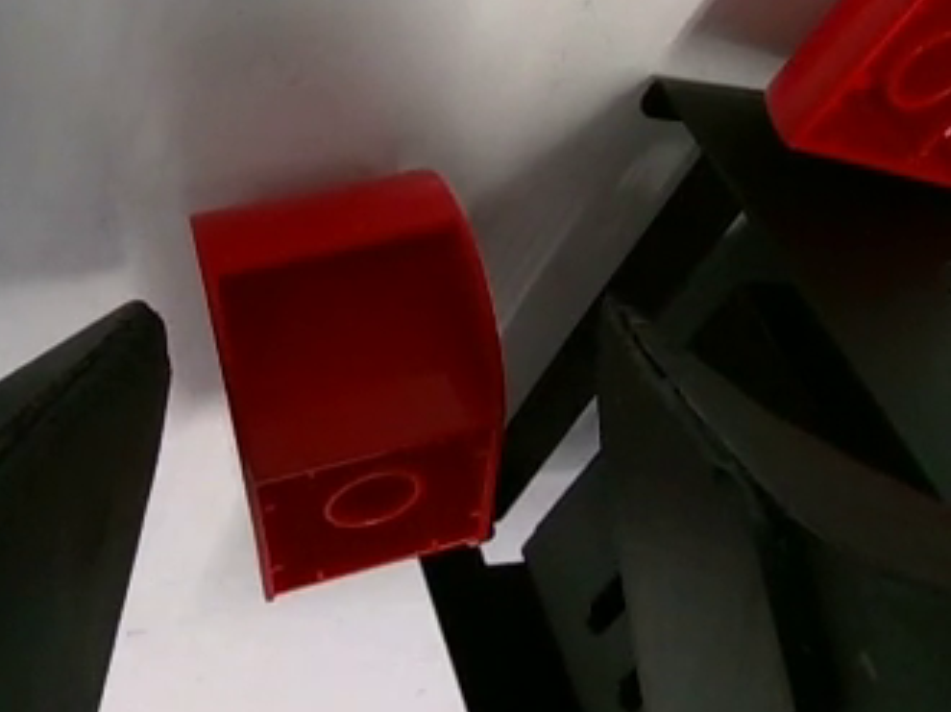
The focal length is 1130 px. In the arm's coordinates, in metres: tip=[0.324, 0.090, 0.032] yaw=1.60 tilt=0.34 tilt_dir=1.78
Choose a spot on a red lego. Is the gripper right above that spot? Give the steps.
Red lego: pixel (358, 353)
Going straight down, the gripper lands at: (379, 324)
Gap right in the picture ~ -0.006 m
Gap up in the picture ~ 0.010 m, after correcting for the viewing angle (in raw pixels, the point is below the landing spot)
Picture right, in the arm's axes = (cos(yaw), sin(yaw)) = (cos(1.60), sin(1.60)) = (-0.029, 1.000)
Picture up, in the arm's axes = (-sin(yaw), cos(yaw)) = (-1.000, -0.029)
Move = gap right * picture right + gap up * picture up = -0.006 * (-0.029, 1.000) + 0.010 * (-1.000, -0.029) = (-0.010, -0.006) m
New position = tip + move = (0.324, 0.090) + (-0.010, -0.006) = (0.314, 0.084) m
Length of the move = sqrt((-0.010)**2 + (-0.006)**2) = 0.012 m
Lined up (within 0.02 m)? 0.012 < 0.02, so yes
